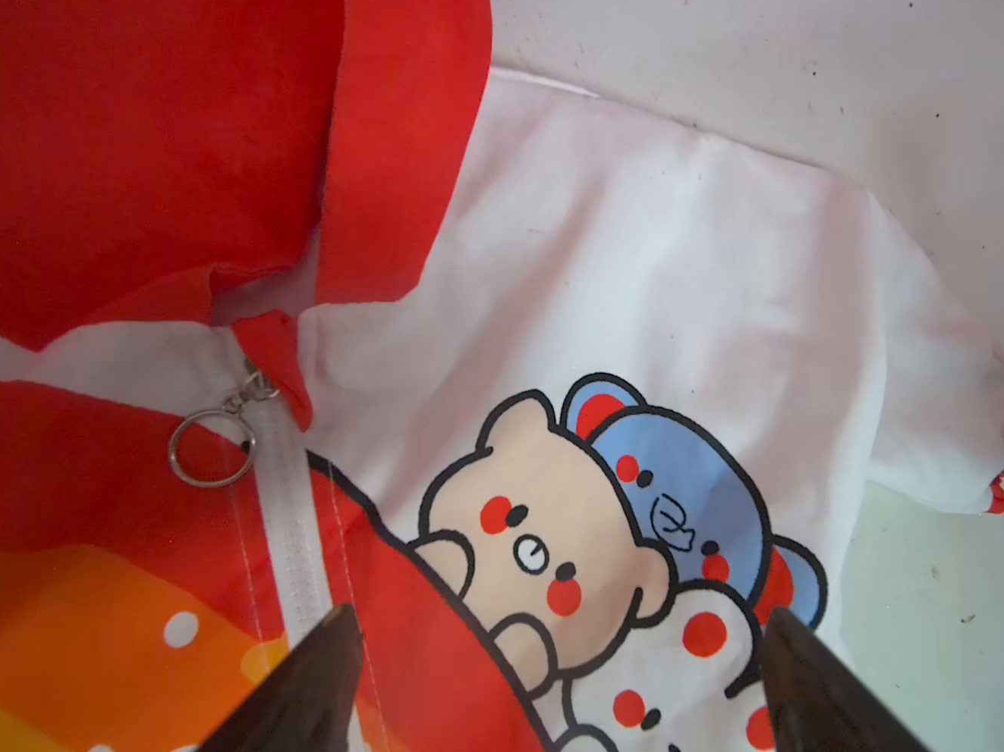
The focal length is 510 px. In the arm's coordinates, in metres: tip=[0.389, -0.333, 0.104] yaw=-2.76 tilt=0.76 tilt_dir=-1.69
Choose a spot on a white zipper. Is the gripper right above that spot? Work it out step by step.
White zipper: at (287, 531)
Going straight down, the gripper lands at: (449, 555)
Offset right in the image ≈ -0.049 m
Offset up in the image ≈ 0.010 m
Image right, in the arm's axes = (cos(yaw), sin(yaw)) = (cos(-2.76), sin(-2.76)) = (-0.928, -0.372)
Image up, in the arm's axes = (-sin(yaw), cos(yaw)) = (0.372, -0.928)
Move = offset right * image right + offset up * image up = -0.049 * (-0.928, -0.372) + 0.010 * (0.372, -0.928) = (0.049, 0.009) m
New position = tip + move = (0.389, -0.333) + (0.049, 0.009) = (0.438, -0.324) m
Distance to move = sqrt(0.049^2 + 0.009^2) = 0.050 m
Lined up (within 0.02 m)? 0.050 >= 0.02, so no
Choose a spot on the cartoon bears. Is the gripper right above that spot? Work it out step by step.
Cartoon bears: at (530, 531)
Going straight down, the gripper lands at: (449, 555)
Offset right in the image ≈ 0.028 m
Offset up in the image ≈ 0.006 m
Image right, in the arm's axes = (cos(yaw), sin(yaw)) = (cos(-2.76), sin(-2.76)) = (-0.928, -0.372)
Image up, in the arm's axes = (-sin(yaw), cos(yaw)) = (0.372, -0.928)
Move = offset right * image right + offset up * image up = 0.028 * (-0.928, -0.372) + 0.006 * (0.372, -0.928) = (-0.024, -0.016) m
New position = tip + move = (0.389, -0.333) + (-0.024, -0.016) = (0.365, -0.349) m
Distance to move = sqrt((-0.024)^2 + (-0.016)^2) = 0.029 m
Lined up (within 0.02 m)? 0.029 >= 0.02, so no
